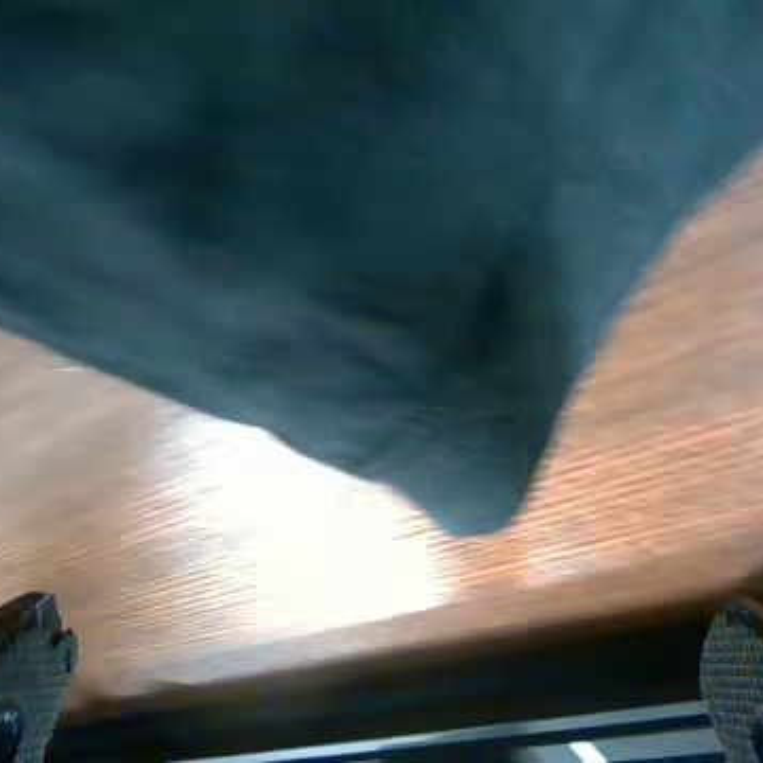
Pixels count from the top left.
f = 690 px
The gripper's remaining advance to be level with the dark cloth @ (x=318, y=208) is 3.5 centimeters.
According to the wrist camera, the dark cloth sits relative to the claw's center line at 5.1 centimeters up.
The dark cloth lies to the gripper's left.
